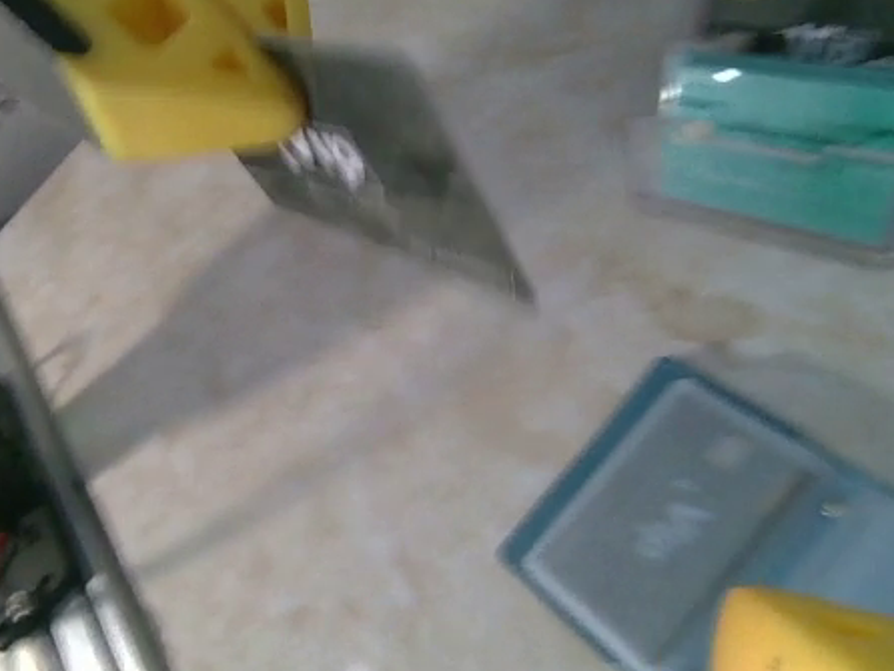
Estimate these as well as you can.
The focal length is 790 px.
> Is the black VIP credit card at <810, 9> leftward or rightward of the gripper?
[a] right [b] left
a
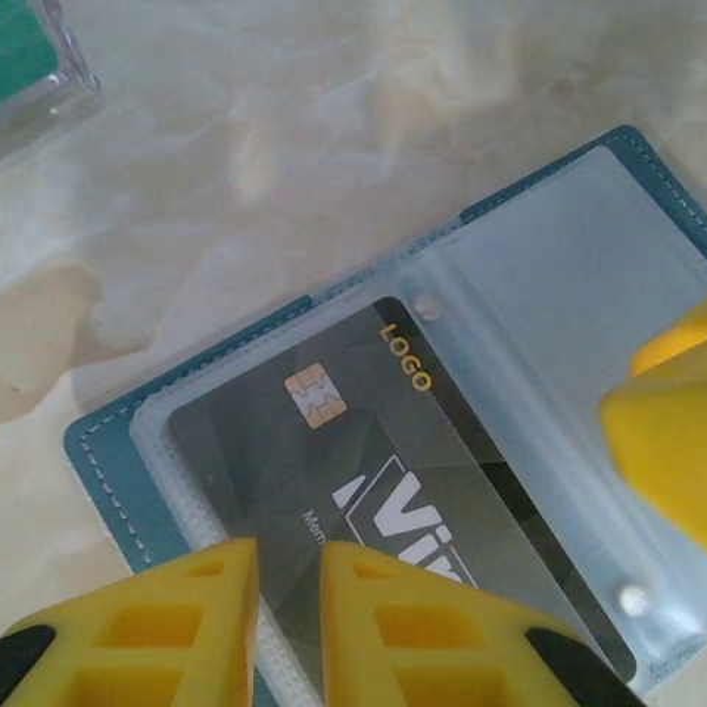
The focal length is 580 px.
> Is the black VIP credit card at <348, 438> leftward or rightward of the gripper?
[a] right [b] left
a
